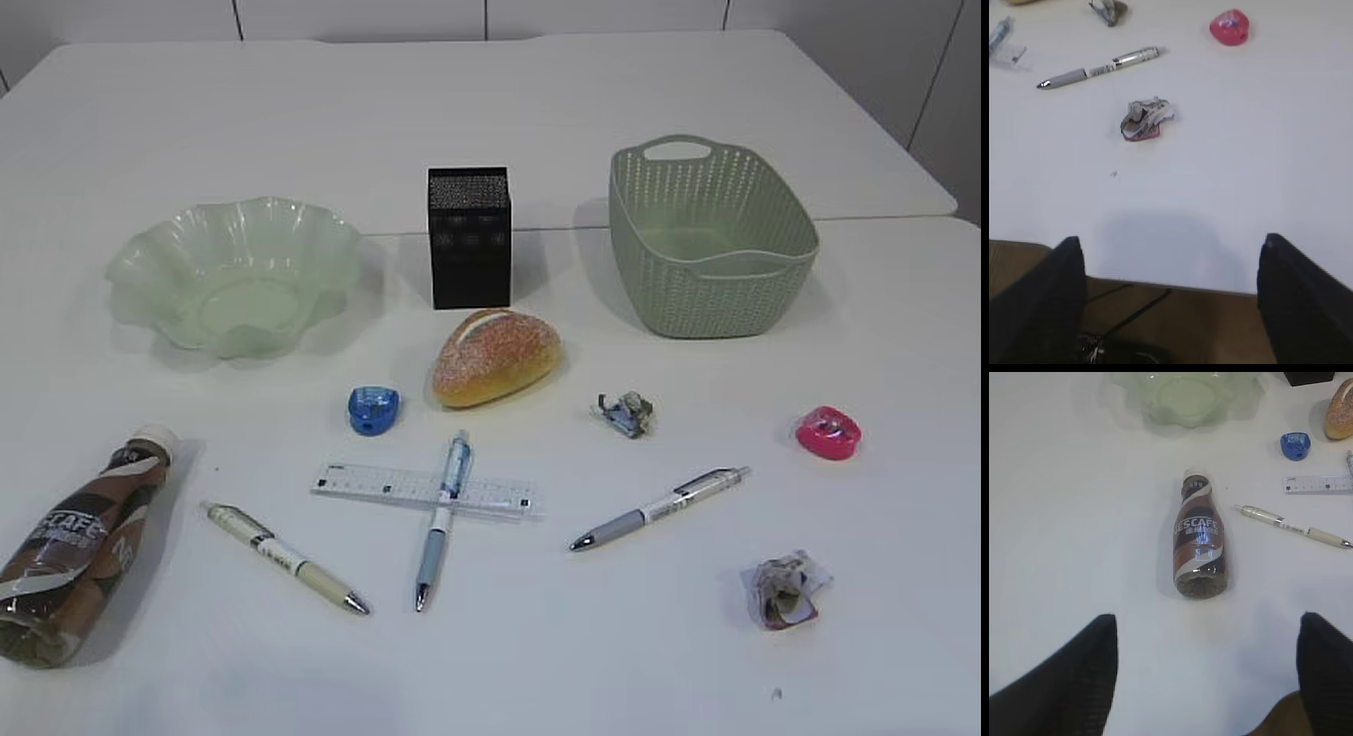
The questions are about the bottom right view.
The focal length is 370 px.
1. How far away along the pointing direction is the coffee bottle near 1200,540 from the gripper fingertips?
9.8 in.
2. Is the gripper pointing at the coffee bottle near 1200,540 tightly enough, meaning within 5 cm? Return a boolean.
False
